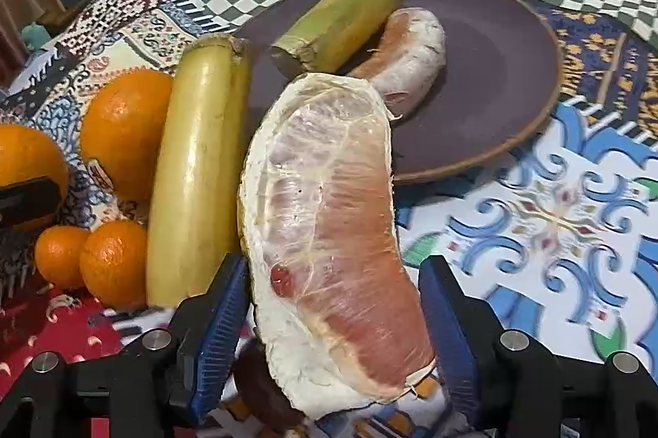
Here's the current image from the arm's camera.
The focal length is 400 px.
(1) The small orange located at (112, 260) doesn't move. Which way, right or left, does the pomelo wedge located at (337, 306) need to travel in the image to reach it?
Solution: left
(2) Direction check: does moving the pomelo wedge located at (337, 306) to the dark round plate located at (496, 88) mean going left or right in the image?
Solution: right
(3) As seen in the frame, should the dark round plate located at (496, 88) be carried up or down to reach the small orange located at (112, 260)?
Solution: down
(4) quick depth q: does the dark round plate located at (496, 88) need to go farther from the cam or closer to the cam to get to the pomelo wedge located at (337, 306)?
Solution: closer
(5) Image-space vertical direction needed to move the dark round plate located at (496, 88) onto the pomelo wedge located at (337, 306): up or down?
Solution: down
(6) Would you say the pomelo wedge located at (337, 306) is narrower than 9 cm?
Solution: yes
